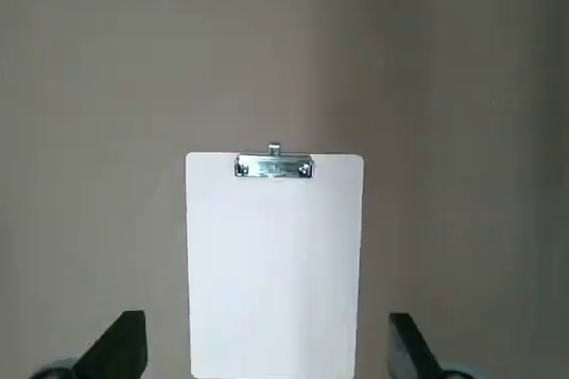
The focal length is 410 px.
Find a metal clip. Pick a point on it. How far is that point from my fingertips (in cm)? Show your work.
Where the fingertips would meet: at (269, 319), depth: about 15.6 cm
Metal clip: at (274, 164), depth: about 51.6 cm
Forward = object depth - fingertip depth = 51.6 - 15.6 = 36.0 cm
Right of the fingertips: about -1.3 cm
Down from the fingertips: about -7.7 cm
Total distance = sqrt(forward^2 + right^2 + down^2) = sqrt(36.0^2 + (-1.3)^2 + (-7.7)^2) = 36.8 cm
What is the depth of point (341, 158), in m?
0.515
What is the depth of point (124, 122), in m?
0.510
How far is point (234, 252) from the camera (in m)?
0.533
